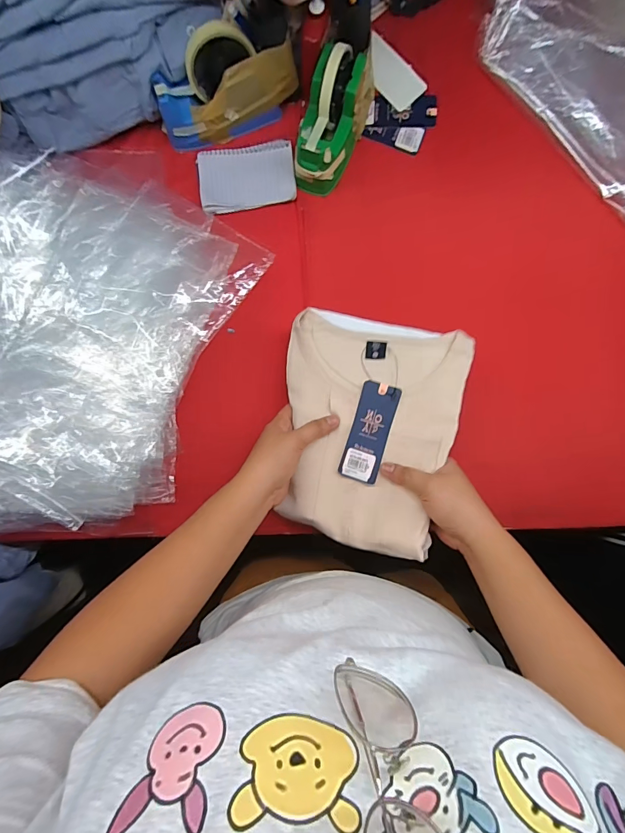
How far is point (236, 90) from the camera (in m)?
0.468
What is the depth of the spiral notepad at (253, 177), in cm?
54.0
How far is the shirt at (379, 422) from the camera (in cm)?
46.5
